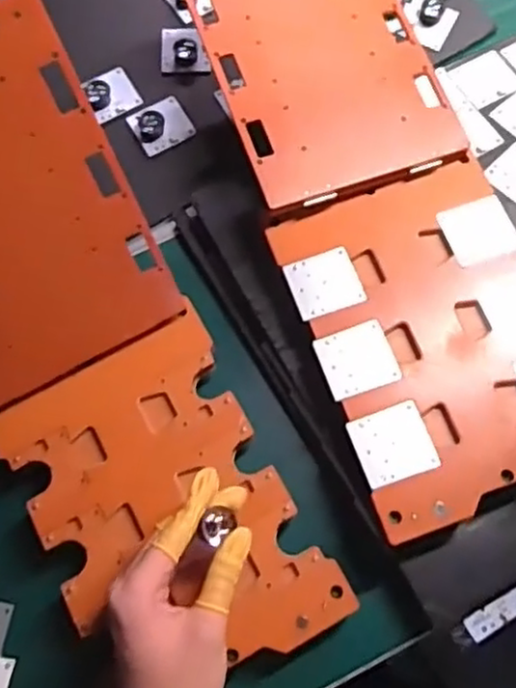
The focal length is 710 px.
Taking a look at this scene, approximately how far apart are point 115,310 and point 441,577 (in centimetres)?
28.0

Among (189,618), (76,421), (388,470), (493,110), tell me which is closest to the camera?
(189,618)

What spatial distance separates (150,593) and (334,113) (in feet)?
1.152

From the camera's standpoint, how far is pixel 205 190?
0.575 meters

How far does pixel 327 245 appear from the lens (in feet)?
1.672

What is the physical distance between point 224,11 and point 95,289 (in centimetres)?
23.8

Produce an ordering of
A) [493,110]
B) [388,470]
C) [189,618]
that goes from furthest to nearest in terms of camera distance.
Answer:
1. [493,110]
2. [388,470]
3. [189,618]

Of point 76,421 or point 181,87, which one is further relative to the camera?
point 181,87

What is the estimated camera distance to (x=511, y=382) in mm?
473

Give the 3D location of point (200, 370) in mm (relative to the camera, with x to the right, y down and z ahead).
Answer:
(-42, 18, 512)

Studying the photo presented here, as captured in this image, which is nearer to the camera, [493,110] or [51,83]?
[51,83]

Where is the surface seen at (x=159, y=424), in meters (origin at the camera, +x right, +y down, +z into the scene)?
(-0.069, 0.056, 0.503)

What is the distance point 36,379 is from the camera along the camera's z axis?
50.2 cm

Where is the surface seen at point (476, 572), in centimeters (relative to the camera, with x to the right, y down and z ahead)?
(14.1, 14.6, 46.9)

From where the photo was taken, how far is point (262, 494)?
19.05 inches

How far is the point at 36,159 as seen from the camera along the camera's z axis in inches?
16.93

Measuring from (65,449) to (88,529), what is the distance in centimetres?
5.7

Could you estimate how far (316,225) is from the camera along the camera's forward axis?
0.514m

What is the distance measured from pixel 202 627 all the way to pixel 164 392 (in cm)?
16.4

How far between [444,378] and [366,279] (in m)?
0.087

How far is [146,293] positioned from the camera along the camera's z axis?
0.498 meters

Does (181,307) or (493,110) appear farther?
(493,110)

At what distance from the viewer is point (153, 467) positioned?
0.494 metres
